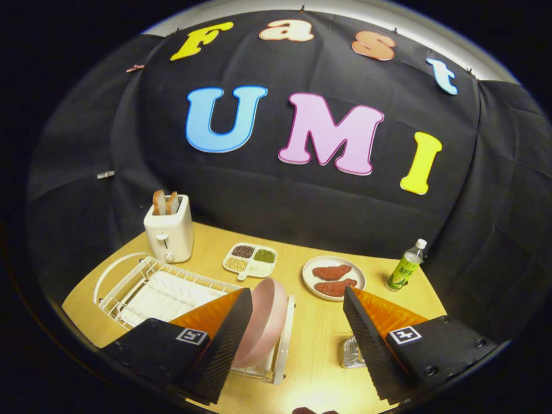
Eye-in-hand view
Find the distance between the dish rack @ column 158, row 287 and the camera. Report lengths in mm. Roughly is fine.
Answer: about 383 millimetres
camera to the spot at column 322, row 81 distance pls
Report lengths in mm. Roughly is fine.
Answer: about 494 millimetres
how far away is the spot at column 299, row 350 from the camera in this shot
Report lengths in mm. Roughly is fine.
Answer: about 279 millimetres
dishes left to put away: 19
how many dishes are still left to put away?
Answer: 19 dishes
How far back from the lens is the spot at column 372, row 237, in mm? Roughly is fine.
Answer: about 715 millimetres
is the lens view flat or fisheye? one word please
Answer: fisheye
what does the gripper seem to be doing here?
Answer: handling a pink dish at the rack
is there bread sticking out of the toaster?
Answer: yes, there's bread poking out of the top.
